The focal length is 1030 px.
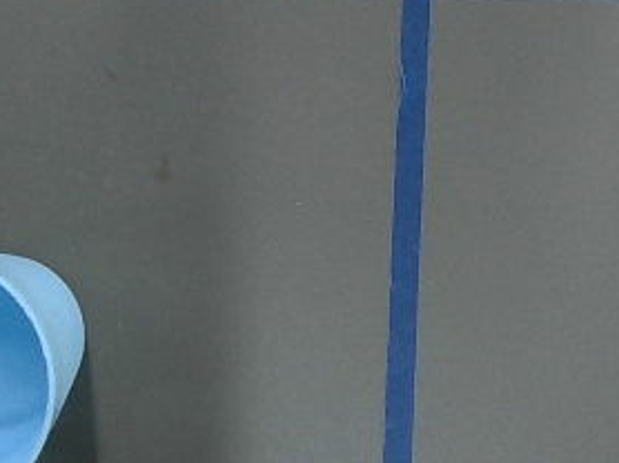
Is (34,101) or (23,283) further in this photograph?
(34,101)

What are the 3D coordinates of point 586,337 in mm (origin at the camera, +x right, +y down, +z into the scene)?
(98, 37, 372)

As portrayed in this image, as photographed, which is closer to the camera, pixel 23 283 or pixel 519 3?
pixel 23 283

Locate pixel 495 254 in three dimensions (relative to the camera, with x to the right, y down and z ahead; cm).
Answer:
(6.6, 0.8, 37.0)

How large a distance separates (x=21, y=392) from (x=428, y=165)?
0.166 meters

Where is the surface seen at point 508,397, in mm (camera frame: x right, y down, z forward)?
(70, 58, 374)

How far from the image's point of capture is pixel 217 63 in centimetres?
36.5

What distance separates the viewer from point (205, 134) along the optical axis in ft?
1.203

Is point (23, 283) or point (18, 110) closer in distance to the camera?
point (23, 283)

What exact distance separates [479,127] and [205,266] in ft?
0.359

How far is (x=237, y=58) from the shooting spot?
1.195ft

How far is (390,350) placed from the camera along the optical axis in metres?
0.373

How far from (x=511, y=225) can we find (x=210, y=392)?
0.122m

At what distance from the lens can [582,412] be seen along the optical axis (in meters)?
0.374

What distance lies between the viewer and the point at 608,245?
370 millimetres

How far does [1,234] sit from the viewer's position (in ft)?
1.216

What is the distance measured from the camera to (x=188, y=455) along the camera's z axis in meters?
0.376

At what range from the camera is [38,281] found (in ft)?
1.121

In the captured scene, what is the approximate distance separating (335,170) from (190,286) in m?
0.066

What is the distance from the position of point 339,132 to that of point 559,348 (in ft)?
0.357

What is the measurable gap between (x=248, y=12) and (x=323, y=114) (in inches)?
1.81
